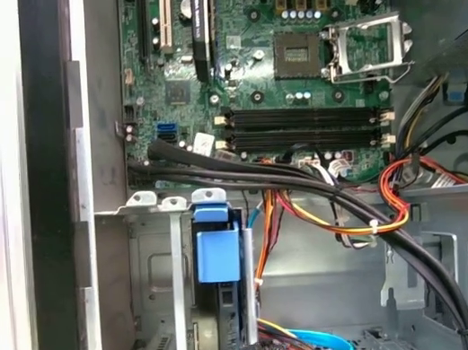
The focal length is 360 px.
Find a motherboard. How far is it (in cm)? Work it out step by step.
Position in the image: (225, 76)
Opposite edges: (123, 91), (389, 91)
Size in the image = 389 − 123 = 266 px
Physical size ≈ 24.3 cm
Distance from the camera = focal length × physical size ÷ size in the image = 360 × 24.3 ÷ 266 = 32.9 cm
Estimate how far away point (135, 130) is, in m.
0.314
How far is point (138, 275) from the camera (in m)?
0.333
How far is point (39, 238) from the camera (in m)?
0.161
